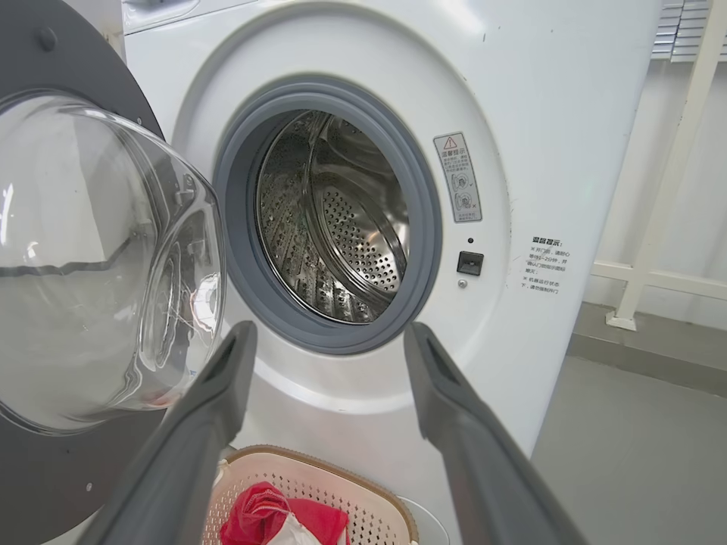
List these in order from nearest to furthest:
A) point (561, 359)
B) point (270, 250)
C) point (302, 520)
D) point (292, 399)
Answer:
point (561, 359) < point (302, 520) < point (292, 399) < point (270, 250)

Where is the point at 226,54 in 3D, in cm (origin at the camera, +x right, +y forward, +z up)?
(-15.8, 40.5, 25.1)

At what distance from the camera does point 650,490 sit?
2.231 feet

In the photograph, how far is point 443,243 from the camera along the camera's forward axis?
37.6 centimetres

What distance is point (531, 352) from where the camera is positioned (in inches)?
13.71

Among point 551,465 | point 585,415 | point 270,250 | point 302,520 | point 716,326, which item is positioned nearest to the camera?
point 302,520

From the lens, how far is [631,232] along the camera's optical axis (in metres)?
1.01

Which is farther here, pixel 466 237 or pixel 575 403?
pixel 575 403

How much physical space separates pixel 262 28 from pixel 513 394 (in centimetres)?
44.4

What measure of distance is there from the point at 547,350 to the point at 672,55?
89.2 cm

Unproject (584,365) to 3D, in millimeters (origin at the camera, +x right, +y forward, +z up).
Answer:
(554, 1020, -238)

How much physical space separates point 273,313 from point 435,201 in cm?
27.6

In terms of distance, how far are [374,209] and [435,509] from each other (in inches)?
19.12

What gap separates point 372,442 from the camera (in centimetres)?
46.9

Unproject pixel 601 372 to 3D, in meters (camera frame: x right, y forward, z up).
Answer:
(0.581, 0.993, -0.248)

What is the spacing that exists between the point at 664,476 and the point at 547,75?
2.542ft

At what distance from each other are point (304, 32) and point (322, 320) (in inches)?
13.94

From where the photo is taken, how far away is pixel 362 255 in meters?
0.78

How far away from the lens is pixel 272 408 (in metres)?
0.54

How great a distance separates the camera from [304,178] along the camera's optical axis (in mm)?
735

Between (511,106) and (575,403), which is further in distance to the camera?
(575,403)

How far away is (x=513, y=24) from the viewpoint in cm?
28.0

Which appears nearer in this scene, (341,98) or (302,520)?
(341,98)
